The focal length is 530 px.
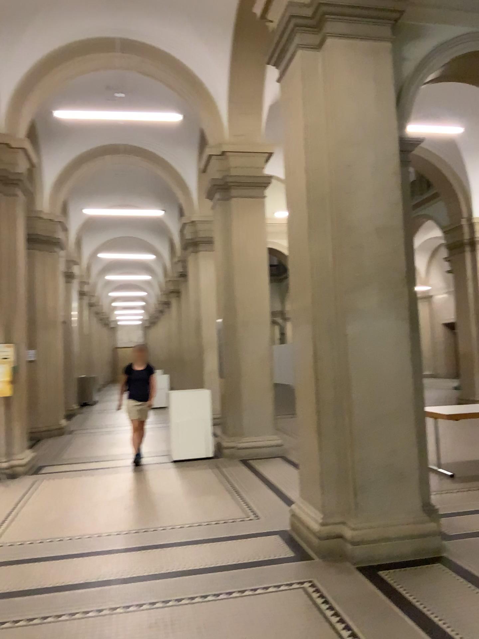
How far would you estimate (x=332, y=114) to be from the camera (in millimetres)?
4176

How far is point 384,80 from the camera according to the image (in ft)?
13.9

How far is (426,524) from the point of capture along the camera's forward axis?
12.8 ft

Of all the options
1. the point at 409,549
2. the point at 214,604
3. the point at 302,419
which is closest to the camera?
the point at 214,604

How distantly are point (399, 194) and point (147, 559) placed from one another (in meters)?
3.40

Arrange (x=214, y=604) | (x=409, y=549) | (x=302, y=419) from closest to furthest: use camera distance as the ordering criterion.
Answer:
(x=214, y=604) < (x=409, y=549) < (x=302, y=419)

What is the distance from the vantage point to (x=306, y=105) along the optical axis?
429 centimetres

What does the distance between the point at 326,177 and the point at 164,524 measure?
10.7ft

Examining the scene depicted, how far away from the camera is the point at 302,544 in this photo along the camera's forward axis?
4.07 meters

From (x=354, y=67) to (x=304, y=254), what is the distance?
1502 millimetres

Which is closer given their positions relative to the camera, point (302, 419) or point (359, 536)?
point (359, 536)

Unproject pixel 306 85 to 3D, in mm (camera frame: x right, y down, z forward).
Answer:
(533, -1867, 4277)

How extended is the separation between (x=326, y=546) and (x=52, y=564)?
2034 millimetres

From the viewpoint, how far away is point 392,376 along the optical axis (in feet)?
13.2

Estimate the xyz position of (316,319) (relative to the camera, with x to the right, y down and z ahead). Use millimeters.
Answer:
(595, 14, 4152)

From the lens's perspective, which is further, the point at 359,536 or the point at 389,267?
the point at 389,267

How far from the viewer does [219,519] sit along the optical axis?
4758 mm

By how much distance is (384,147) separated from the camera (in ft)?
13.9

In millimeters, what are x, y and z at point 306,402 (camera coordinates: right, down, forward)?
(528, 669, 4238)

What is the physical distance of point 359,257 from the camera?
404 centimetres

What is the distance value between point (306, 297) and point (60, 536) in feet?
9.56

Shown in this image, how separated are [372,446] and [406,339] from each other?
851mm
